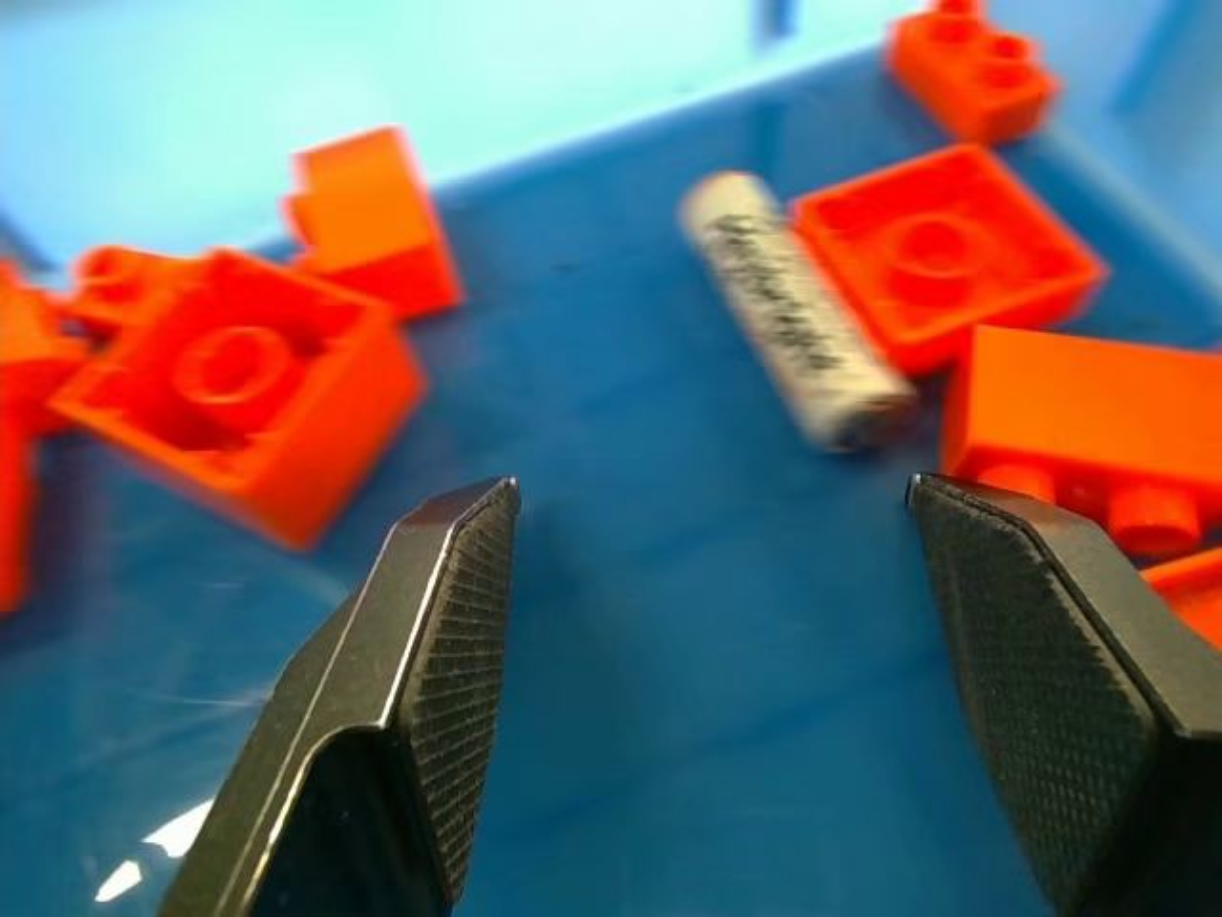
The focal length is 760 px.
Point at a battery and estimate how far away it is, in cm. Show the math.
Pixel: (797, 312)
Opposite edges: (750, 342), (829, 285)
Size in the image = √((829 - 750)² + (342 - 285)²) = 97 px
True size ≈ 1.4 cm
Distance = focal length × true size / size in the image = 760 × 1.4 / 97 = 11.0 cm
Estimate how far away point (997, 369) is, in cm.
10.0
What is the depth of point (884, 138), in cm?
14.5
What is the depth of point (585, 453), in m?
0.117
